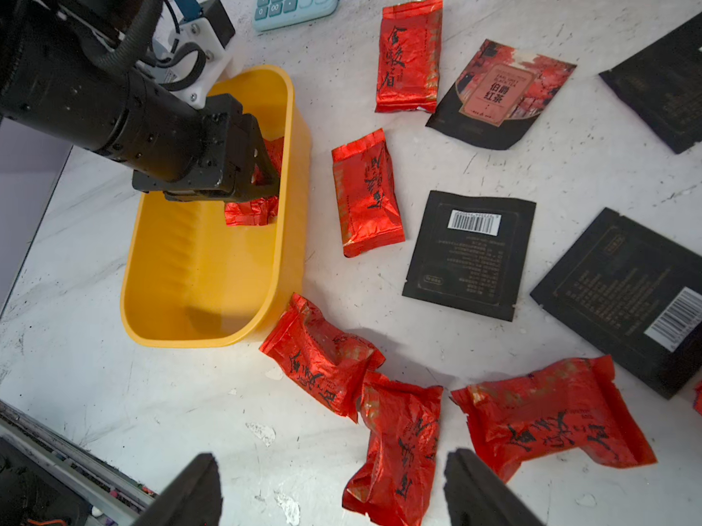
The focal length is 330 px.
Q: With the crumpled red sachet located at (394, 451) as the goal, is the required motion of the reddish-brown square sachet located at (502, 90) to the left or to the right in the image? Format: JSON
A: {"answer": "left"}
Q: In image coordinates, is the black sachet located at (700, 69) located right or left of the reddish-brown square sachet located at (502, 90)? Format: JSON
A: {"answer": "right"}
Q: To get to the reddish-brown square sachet located at (502, 90), does the crumpled red sachet located at (394, 451) need to travel up or down in the frame? Format: JSON
A: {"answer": "up"}
Q: In which vertical direction within the image would the gripper move toward the black sachet located at (700, 69)? Format: JSON
A: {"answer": "up"}
